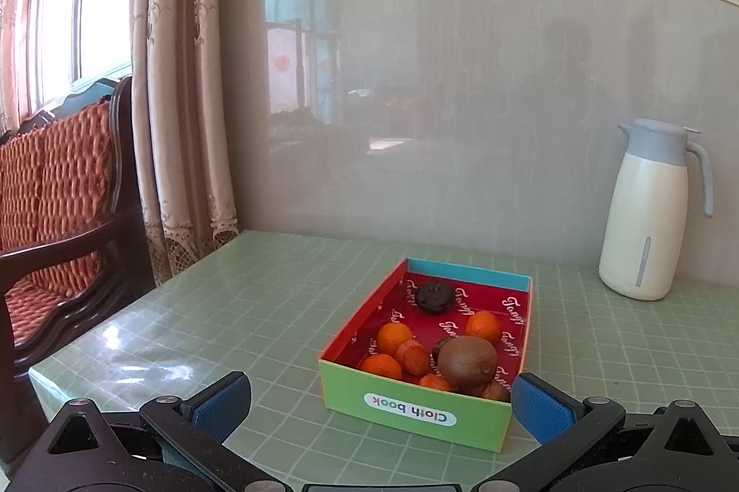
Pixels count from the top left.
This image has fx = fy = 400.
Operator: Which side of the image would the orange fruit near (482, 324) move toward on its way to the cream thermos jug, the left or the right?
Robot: Right.
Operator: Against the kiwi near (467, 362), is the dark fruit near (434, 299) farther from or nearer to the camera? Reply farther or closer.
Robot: Farther.
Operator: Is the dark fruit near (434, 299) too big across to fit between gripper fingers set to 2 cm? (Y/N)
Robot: Y.
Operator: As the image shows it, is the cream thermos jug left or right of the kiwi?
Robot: Right.
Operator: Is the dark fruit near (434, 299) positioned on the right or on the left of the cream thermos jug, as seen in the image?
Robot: Left.
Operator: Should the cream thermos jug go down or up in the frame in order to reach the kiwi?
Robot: Down.
